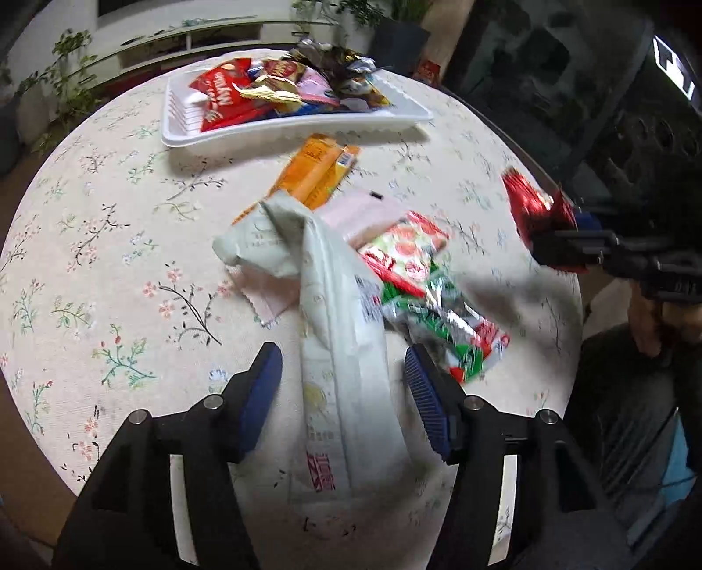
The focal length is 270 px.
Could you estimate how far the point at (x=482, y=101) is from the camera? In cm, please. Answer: 215.1
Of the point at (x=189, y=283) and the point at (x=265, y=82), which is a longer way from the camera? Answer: point at (x=265, y=82)
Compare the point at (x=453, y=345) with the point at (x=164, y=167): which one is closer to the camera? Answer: point at (x=453, y=345)
